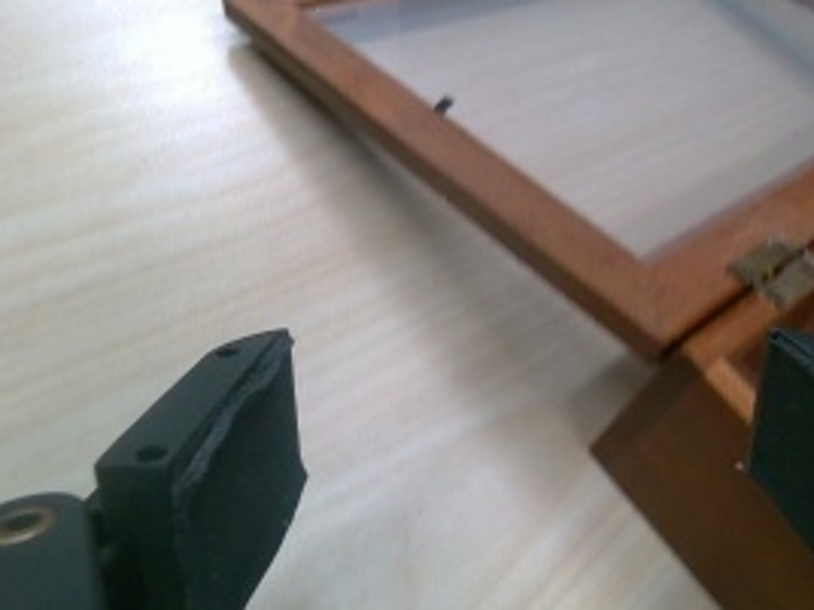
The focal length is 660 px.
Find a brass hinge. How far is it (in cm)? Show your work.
Position in the image: (782, 268)
Edges: (754, 251), (812, 290)
Size in the image = √((812 - 754)² + (290 - 251)²) = 70 px
Actual size ≈ 1.6 cm
Depth = focal length × actual size / size in the image = 660 × 1.6 / 70 = 15.1 cm
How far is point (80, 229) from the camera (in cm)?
17.9
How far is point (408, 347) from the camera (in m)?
0.18
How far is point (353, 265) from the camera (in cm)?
19.3
